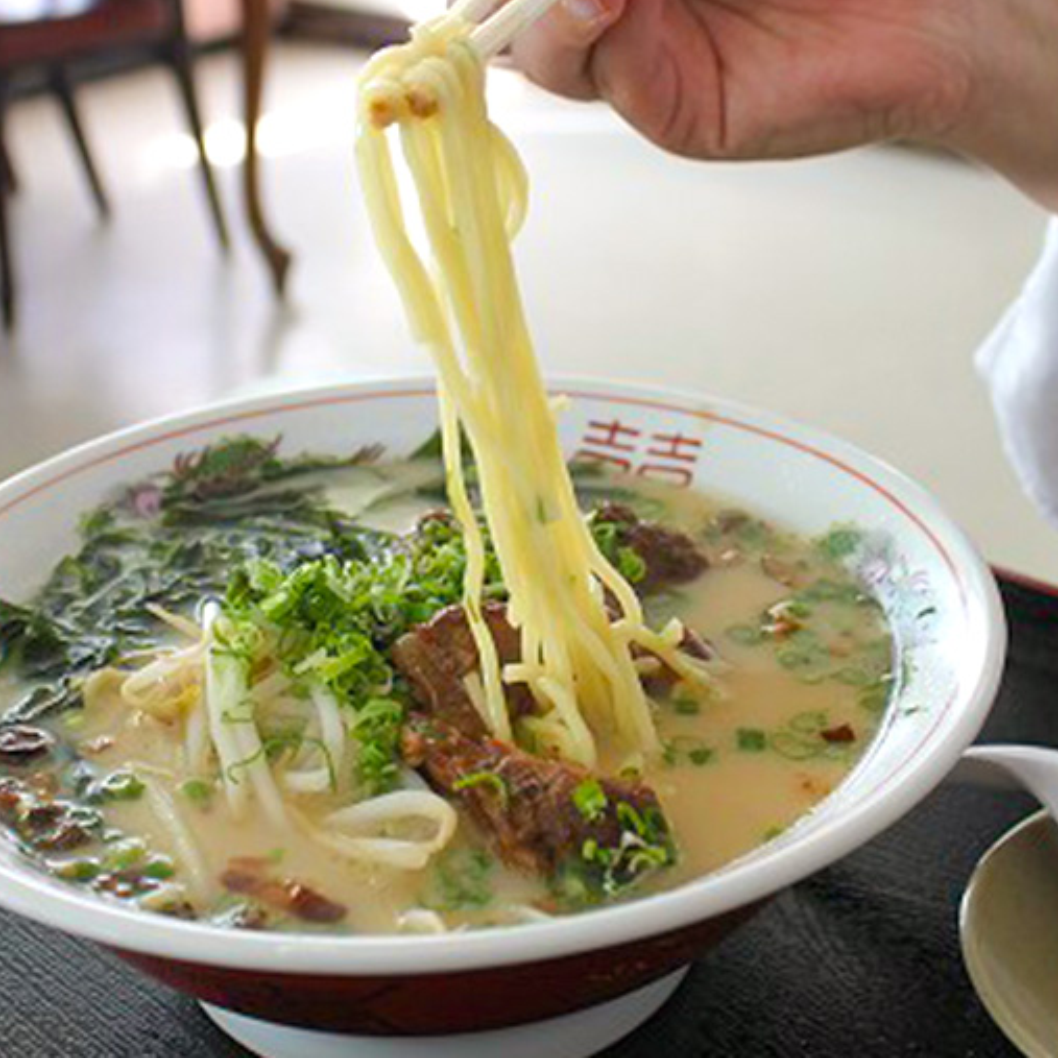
Could you estimate how far the leafy green vegetable at column 167, row 562 is from the camera? 0.577 m
how far away is the cloudy white soup from the camera in this shot 0.492 m
